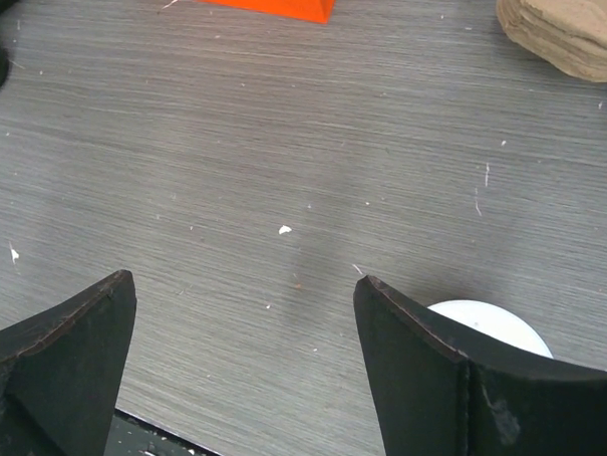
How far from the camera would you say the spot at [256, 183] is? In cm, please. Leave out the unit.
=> 36.1
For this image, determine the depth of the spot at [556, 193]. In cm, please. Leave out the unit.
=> 31.8
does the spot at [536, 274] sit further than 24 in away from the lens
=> No.
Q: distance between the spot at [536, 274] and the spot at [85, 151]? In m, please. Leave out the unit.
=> 0.392
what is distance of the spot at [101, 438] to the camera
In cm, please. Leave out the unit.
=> 11.3
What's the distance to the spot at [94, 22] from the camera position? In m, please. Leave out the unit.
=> 0.411
